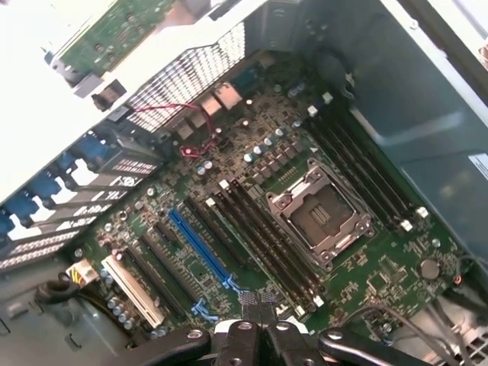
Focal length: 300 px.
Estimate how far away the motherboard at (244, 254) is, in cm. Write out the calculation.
True span ≈ 30.9 cm
Edge pixels: (145, 332), (380, 150)
Span in the image = sqrt((380 - 145)^2 + (332 - 150)^2) = 297 px
Distance = focal length * true span / span in the image = 300 * 30.9 / 297 = 31.2 cm
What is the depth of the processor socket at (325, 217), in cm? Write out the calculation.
True span ≈ 8.4 cm
Edge pixels: (296, 181), (348, 245)
Span in the image = sqrt((348 - 296)^2 + (245 - 181)^2) = 82 px
Distance = focal length * true span / span in the image = 300 * 8.4 / 82 = 30.7 cm
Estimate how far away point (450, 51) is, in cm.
16.4
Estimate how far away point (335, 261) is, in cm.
31.1
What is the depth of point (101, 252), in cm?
31.5
